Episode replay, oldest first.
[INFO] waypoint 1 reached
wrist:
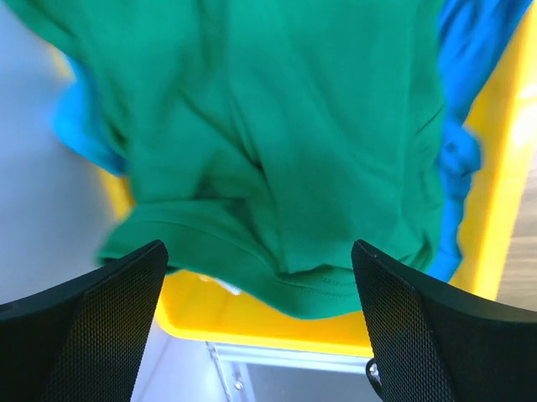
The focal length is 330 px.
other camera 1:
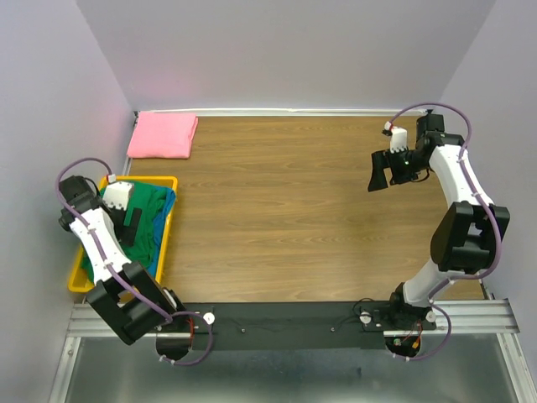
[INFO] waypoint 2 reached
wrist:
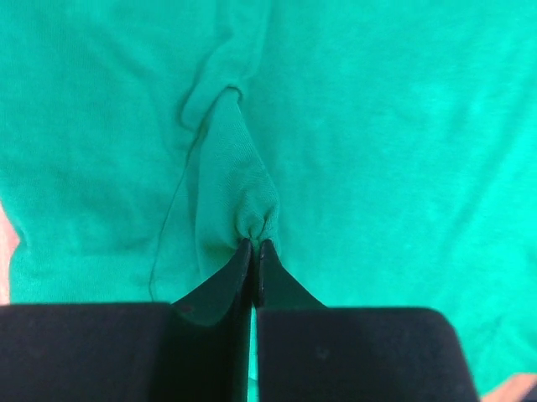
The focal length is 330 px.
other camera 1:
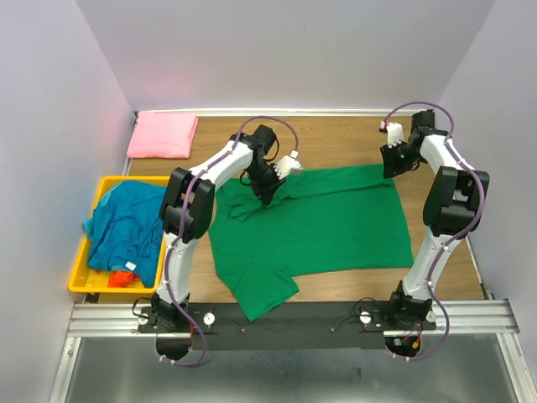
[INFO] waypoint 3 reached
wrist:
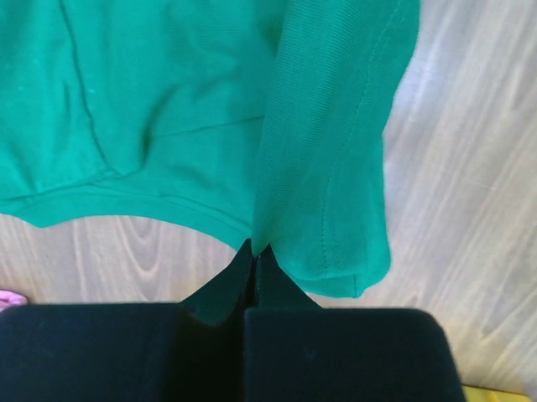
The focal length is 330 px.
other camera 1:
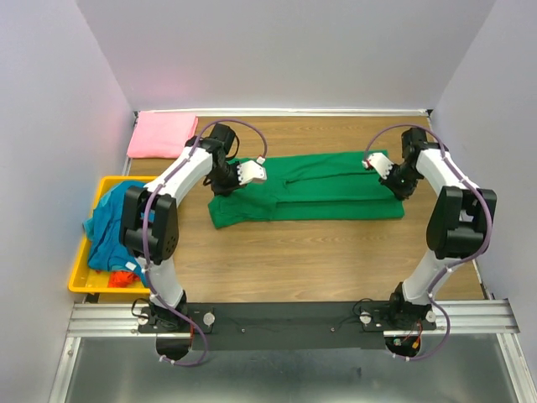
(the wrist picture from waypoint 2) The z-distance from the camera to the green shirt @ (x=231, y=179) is 15.5 cm.
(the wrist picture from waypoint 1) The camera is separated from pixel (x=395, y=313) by 9.7 cm.
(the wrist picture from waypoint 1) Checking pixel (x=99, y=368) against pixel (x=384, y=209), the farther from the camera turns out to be pixel (x=384, y=209).
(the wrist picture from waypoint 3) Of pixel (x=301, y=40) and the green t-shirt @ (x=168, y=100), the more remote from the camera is the green t-shirt @ (x=168, y=100).
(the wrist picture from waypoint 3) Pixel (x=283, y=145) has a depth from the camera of 14.2 cm.
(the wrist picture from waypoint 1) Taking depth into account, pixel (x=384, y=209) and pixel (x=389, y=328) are 8.4 cm apart.
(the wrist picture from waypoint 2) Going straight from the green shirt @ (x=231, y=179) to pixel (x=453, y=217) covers 13.9 cm.
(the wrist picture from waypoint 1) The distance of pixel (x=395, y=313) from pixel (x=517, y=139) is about 12.7 cm.
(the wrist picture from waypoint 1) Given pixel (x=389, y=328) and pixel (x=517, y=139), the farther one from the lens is pixel (x=517, y=139).
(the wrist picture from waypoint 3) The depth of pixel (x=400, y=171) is 20.3 cm.
